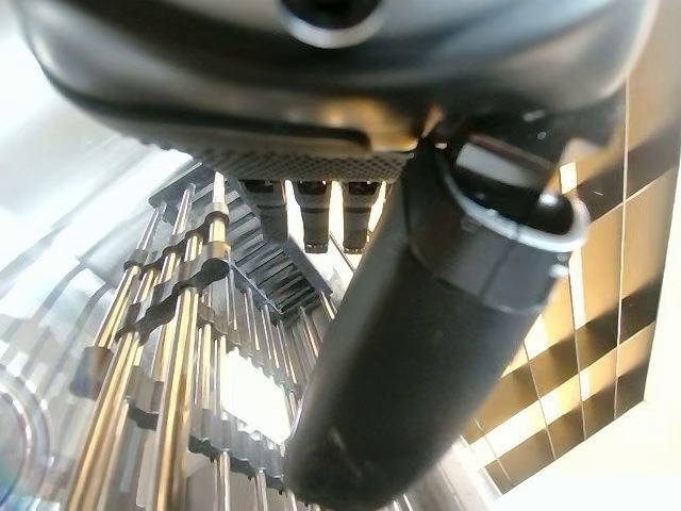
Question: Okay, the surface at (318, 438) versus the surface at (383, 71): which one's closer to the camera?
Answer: surface at (383, 71)

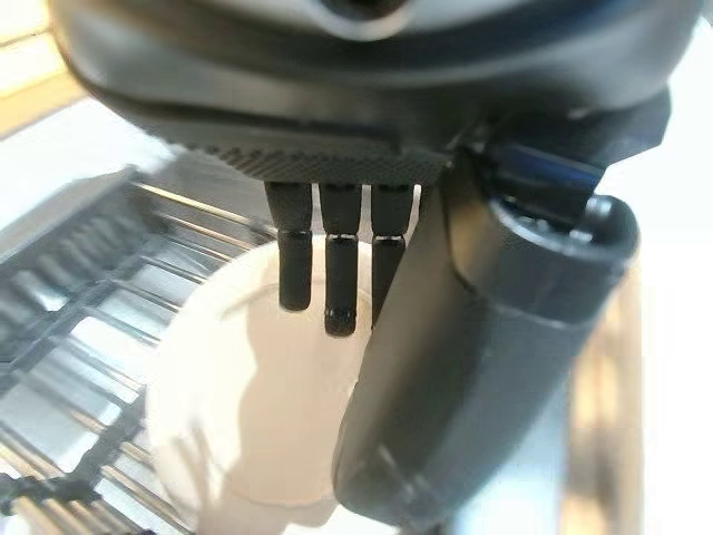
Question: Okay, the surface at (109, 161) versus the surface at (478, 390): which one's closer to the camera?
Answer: surface at (478, 390)

